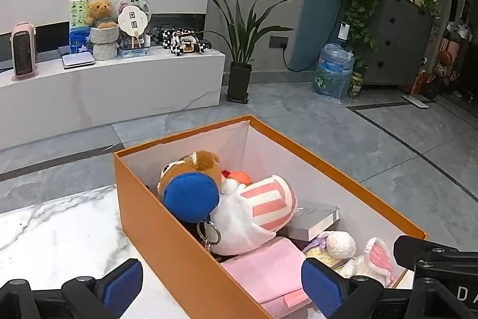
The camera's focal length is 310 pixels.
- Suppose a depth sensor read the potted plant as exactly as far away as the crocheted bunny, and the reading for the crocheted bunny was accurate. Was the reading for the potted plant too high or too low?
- Too low
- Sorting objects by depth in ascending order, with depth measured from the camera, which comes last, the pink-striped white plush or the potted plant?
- The potted plant
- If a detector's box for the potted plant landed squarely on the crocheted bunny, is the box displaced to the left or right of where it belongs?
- Right
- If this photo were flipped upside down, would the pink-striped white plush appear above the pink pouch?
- No
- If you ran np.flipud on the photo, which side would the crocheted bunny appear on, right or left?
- Right
